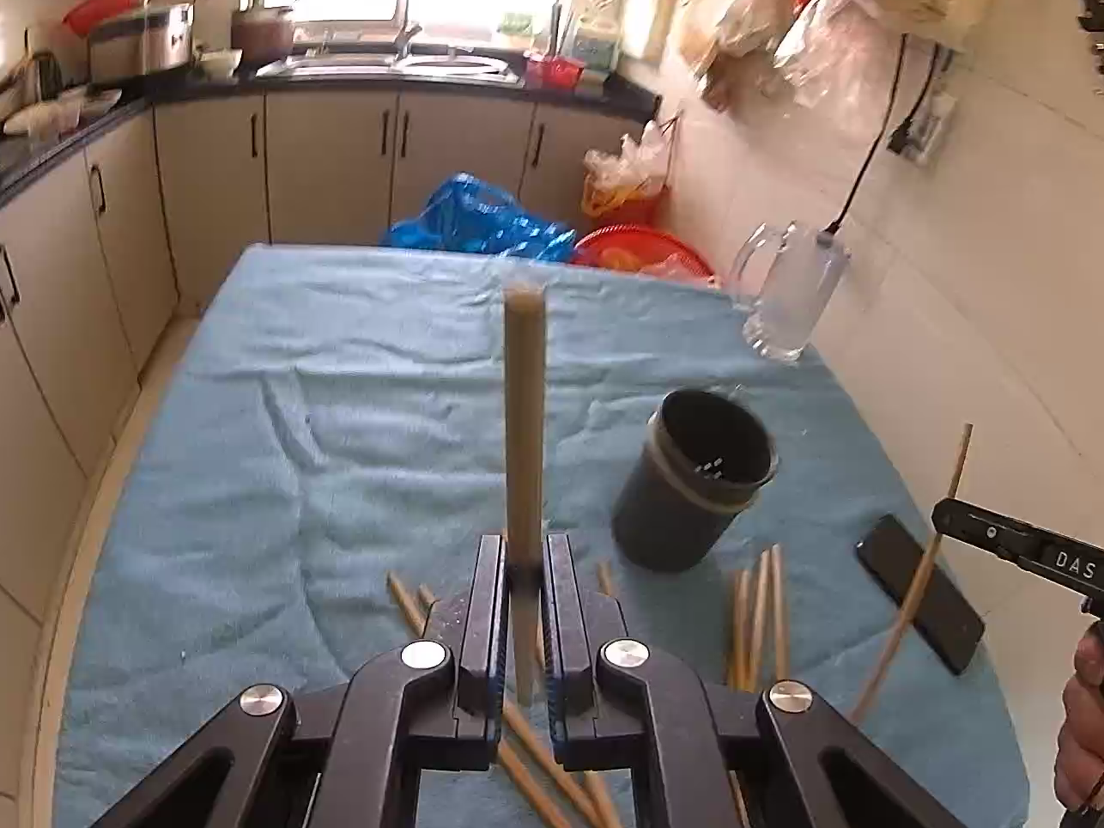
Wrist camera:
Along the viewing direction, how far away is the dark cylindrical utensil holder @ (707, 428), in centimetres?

Roughly 33.2 centimetres

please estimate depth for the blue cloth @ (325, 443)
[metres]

Roughly 0.365 metres

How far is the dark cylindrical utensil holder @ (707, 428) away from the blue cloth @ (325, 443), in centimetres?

Roughly 26.7 centimetres

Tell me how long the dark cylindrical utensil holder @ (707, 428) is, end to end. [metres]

Roughly 0.124 metres

